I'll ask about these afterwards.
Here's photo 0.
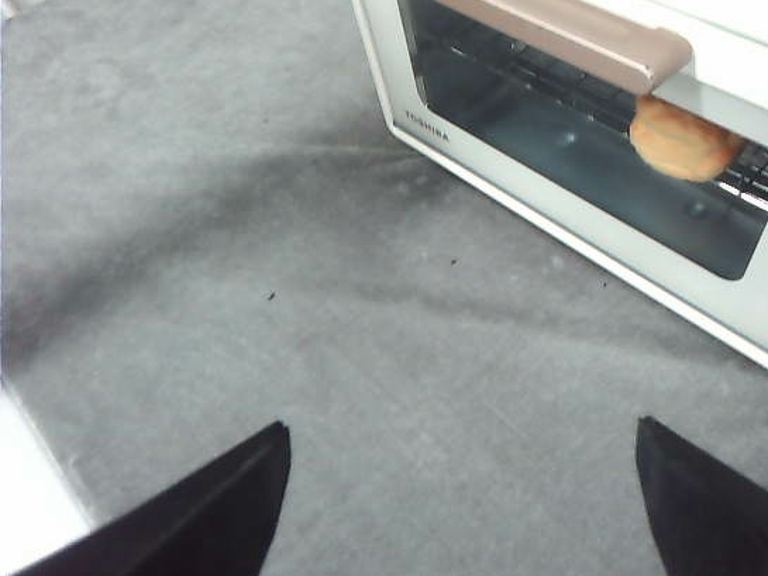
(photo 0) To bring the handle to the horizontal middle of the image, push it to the left.
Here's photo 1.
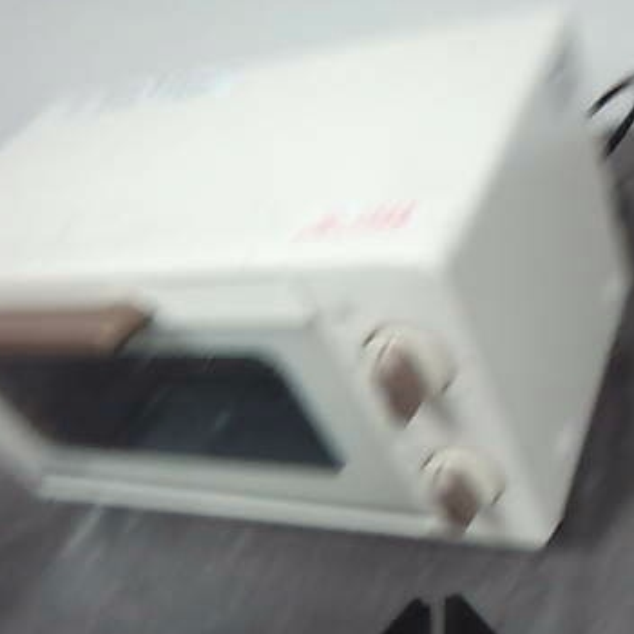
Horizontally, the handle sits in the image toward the left.
